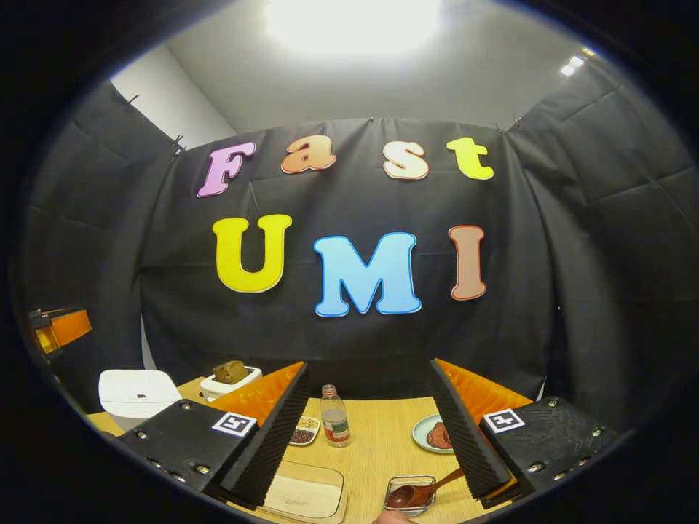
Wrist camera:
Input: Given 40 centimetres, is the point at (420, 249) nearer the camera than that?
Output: no
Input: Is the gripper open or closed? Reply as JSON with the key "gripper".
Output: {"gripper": "open"}
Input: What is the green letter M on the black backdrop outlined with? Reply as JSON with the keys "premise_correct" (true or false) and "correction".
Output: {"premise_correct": false, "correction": "The letter M is light blue, not green, and it has a darker blue outline."}
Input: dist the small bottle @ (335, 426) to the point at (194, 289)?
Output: 81.2 centimetres
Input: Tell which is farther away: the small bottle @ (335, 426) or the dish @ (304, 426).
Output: the dish
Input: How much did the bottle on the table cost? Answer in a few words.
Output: Can't tell from the photo.
